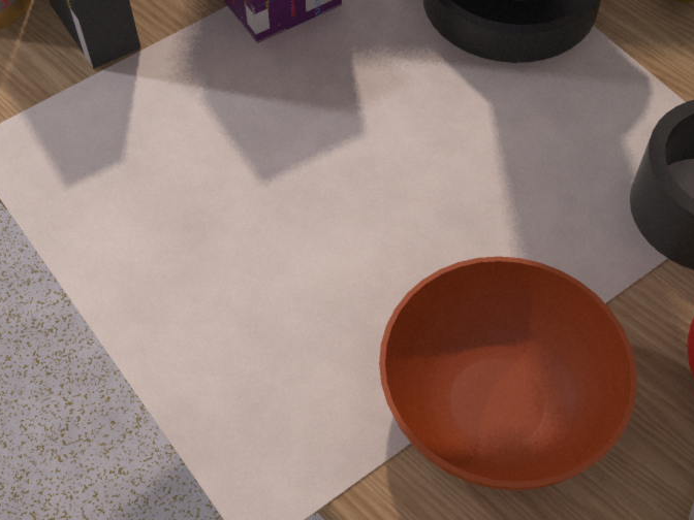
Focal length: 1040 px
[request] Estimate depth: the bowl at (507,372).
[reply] roughly 57.4 cm
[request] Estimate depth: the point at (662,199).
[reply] roughly 59.1 cm
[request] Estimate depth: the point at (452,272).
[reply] roughly 55.9 cm
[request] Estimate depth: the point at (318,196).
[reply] roughly 64.3 cm
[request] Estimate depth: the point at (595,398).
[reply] roughly 54.9 cm
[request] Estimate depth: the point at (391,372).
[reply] roughly 54.1 cm
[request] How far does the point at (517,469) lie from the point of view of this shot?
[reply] roughly 53.7 cm
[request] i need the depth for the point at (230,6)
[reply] roughly 72.4 cm
